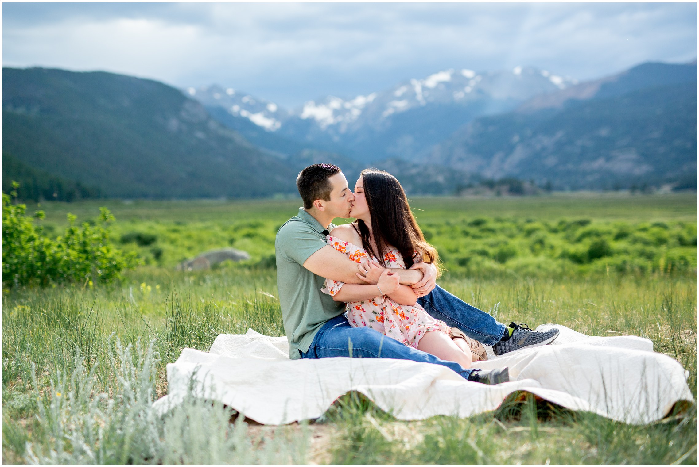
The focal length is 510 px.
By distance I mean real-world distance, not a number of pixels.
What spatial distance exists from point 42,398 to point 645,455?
3553mm

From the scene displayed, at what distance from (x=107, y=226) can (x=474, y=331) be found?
8.87 m

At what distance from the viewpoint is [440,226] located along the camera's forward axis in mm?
39469

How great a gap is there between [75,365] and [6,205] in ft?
20.6

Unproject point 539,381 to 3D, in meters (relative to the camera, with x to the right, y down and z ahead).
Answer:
(1.26, 0.99, 3.40)

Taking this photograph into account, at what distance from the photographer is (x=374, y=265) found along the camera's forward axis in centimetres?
374

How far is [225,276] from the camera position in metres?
11.4

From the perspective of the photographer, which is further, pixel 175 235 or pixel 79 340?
pixel 175 235

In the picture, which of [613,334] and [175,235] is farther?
[175,235]

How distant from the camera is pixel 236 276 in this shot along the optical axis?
37.8 ft

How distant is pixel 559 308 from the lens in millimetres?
5973

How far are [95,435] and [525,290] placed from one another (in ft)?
18.3

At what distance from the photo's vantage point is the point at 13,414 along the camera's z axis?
126 inches

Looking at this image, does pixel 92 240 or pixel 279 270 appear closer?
pixel 279 270

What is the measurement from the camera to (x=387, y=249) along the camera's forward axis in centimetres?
396

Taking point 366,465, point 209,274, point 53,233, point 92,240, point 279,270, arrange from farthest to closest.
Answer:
1. point 53,233
2. point 209,274
3. point 92,240
4. point 279,270
5. point 366,465

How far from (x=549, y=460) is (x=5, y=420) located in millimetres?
2961

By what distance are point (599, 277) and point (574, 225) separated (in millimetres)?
28741

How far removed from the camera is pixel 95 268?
8.94 m

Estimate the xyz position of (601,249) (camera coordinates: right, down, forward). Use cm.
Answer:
(1169, 74, 2380)

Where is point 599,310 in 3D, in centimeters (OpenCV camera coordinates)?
(284, 88, 583)

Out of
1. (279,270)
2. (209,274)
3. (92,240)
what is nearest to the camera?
(279,270)

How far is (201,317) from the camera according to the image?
17.0ft
